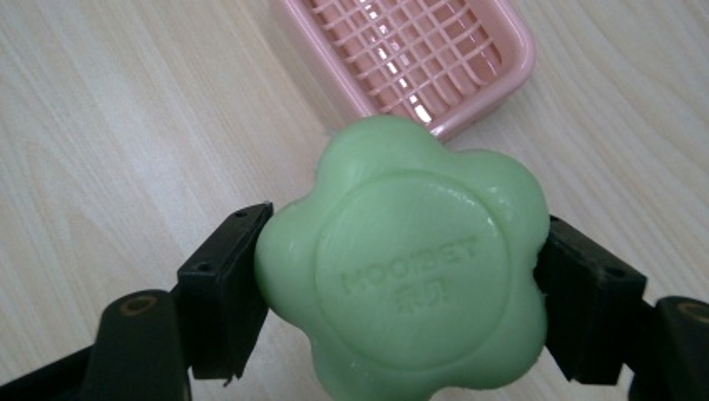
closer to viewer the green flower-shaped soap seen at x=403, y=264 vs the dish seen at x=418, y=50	green flower-shaped soap
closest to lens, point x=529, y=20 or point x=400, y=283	point x=400, y=283
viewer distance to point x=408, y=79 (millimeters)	176
